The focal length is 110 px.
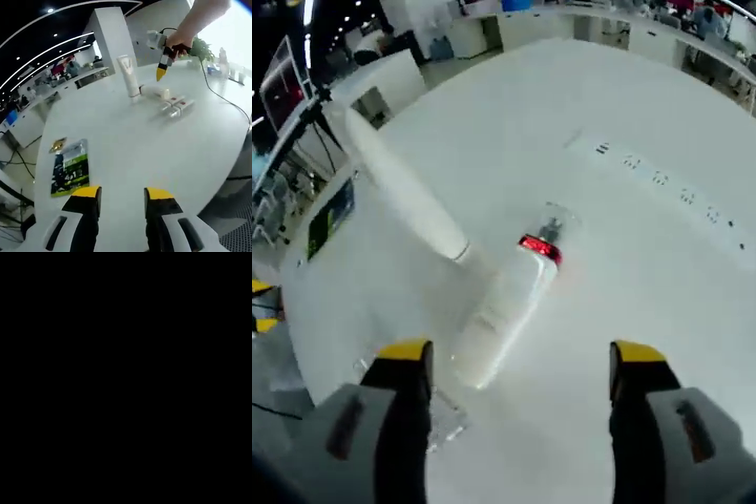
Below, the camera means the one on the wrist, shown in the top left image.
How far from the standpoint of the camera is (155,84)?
1.802ft

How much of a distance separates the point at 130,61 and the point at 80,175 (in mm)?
367

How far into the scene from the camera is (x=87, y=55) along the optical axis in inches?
161.71

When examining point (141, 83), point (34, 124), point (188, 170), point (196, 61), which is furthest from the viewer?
point (34, 124)

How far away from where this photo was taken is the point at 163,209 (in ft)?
0.211

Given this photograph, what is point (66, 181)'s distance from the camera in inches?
8.09

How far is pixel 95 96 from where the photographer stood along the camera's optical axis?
60.4 centimetres

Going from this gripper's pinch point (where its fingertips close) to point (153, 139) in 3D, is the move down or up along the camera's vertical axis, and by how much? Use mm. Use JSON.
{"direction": "up", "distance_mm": 30}

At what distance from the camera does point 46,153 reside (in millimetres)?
315

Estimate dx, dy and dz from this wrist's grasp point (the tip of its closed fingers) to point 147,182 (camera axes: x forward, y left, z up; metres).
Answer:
(0.056, -0.045, -0.036)

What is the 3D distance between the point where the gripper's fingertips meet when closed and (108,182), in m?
0.089

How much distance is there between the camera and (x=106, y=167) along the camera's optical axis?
0.723ft

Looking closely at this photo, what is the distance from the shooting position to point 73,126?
15.74 inches

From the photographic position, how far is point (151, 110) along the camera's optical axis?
350mm

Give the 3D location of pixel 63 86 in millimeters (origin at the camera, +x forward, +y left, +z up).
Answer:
(2013, 1319, 884)

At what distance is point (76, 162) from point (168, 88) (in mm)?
479

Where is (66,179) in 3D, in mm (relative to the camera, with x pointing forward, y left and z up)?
(211, 139, -122)

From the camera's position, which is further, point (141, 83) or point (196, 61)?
point (196, 61)

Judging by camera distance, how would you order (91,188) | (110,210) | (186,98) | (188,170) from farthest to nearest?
(186,98) → (188,170) → (110,210) → (91,188)

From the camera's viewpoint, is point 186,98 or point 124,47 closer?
point 186,98

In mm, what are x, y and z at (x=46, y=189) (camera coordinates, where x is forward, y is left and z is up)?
(195, 207, -157)

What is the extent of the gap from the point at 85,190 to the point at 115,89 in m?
0.582

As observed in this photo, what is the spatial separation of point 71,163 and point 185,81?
0.642 m

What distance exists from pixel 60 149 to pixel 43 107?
2954mm

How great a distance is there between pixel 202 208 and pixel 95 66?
155.62 inches

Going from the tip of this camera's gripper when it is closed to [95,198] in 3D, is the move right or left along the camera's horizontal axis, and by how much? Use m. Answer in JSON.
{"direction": "left", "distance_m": 0.021}
